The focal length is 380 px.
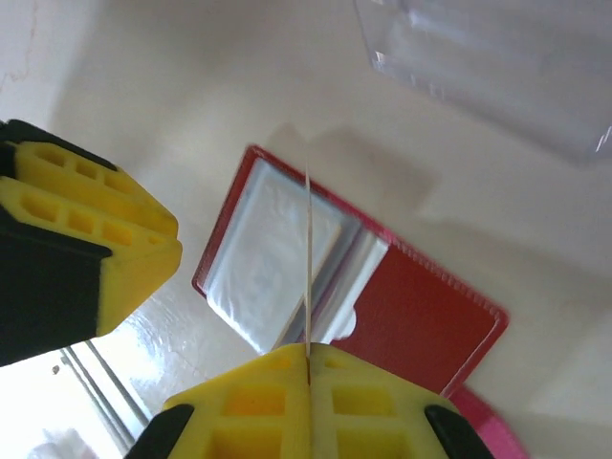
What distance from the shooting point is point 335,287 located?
7.47 inches

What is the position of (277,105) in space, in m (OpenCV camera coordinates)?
(-0.015, -0.069, 0.210)

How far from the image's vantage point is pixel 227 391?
69mm

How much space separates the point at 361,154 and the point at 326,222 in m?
0.038

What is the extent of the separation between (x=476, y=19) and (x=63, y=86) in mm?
343

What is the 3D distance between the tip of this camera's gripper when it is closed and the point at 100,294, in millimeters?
72

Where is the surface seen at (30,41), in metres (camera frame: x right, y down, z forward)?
(-0.267, -0.184, 0.363)

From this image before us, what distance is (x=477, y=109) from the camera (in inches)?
6.15

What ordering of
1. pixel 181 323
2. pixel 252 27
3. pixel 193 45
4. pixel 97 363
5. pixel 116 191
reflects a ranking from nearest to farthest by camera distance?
pixel 116 191, pixel 252 27, pixel 193 45, pixel 181 323, pixel 97 363

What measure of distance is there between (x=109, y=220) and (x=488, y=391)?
0.547 ft

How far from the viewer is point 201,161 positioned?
0.245 m

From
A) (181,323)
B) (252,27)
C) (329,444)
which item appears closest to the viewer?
(329,444)

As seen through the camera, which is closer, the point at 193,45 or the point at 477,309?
the point at 477,309

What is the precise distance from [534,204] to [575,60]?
0.054 metres

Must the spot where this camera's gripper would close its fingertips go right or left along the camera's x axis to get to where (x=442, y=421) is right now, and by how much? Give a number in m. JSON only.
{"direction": "right", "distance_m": 0.020}

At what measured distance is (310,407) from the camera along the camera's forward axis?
6.2cm

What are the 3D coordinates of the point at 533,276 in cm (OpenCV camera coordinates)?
(9.1, 1.9, 14.9)

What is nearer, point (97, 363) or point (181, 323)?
point (181, 323)

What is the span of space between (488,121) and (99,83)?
29.4 centimetres

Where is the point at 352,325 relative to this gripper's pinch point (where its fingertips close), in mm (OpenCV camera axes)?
(23, 14, 93)

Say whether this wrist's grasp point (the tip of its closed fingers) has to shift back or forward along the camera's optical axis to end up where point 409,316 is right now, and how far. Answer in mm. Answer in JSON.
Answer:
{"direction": "forward", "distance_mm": 77}

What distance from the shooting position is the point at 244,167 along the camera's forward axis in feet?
0.729

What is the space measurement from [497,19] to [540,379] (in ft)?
0.479

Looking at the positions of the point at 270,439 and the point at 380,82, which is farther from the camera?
the point at 380,82

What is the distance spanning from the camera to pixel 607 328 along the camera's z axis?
0.450 feet

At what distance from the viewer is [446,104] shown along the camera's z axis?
6.41 inches

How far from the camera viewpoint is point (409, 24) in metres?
0.169
